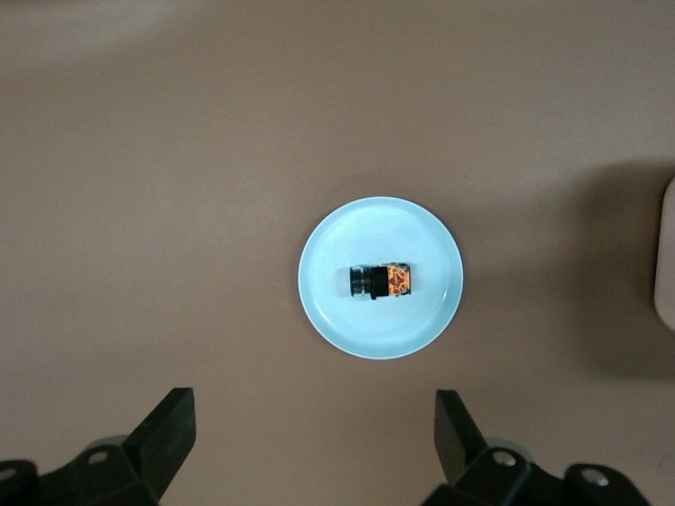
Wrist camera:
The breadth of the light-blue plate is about 7.3 in.
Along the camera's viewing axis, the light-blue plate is 18.4 in out.
